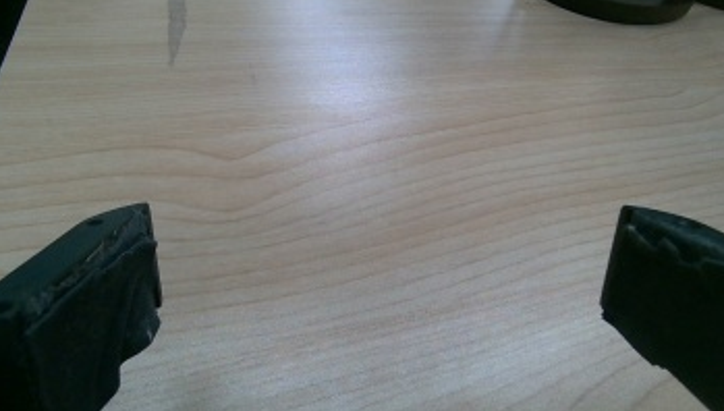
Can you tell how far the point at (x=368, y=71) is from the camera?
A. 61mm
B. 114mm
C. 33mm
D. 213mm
D. 213mm
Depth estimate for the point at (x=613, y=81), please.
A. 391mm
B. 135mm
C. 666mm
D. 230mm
D. 230mm
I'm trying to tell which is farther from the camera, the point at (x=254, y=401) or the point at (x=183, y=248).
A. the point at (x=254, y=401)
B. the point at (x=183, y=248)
B. the point at (x=183, y=248)
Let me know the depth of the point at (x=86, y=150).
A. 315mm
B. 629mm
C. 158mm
C. 158mm
